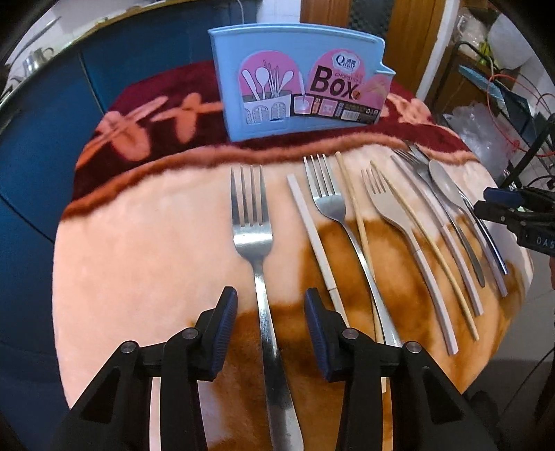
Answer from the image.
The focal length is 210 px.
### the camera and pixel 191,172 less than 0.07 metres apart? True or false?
False

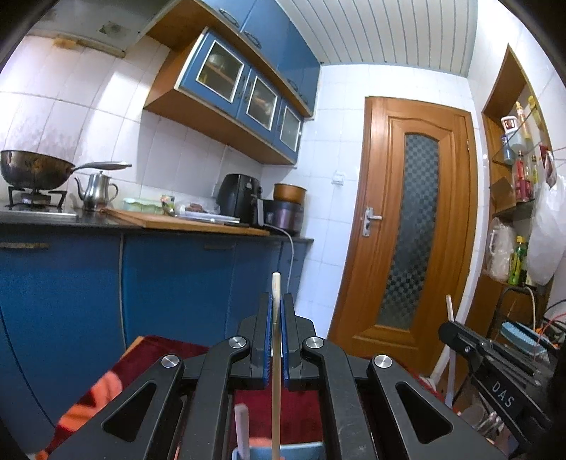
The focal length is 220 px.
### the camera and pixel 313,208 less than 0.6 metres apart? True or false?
False

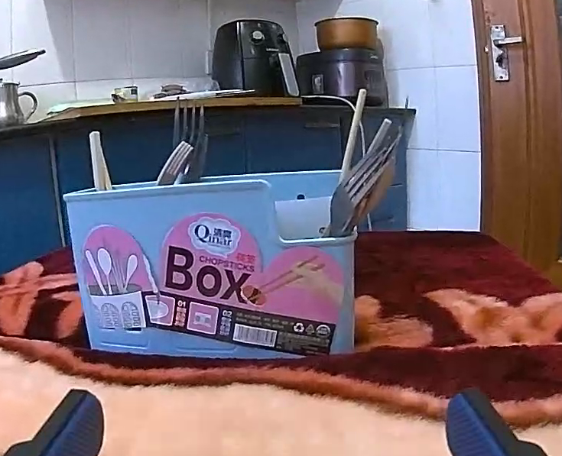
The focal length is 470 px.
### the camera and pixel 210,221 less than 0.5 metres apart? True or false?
True

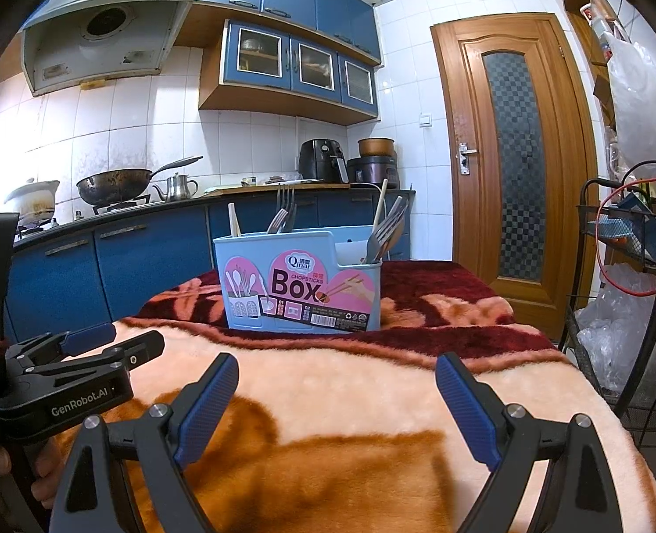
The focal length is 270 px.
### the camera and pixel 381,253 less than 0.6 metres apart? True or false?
True

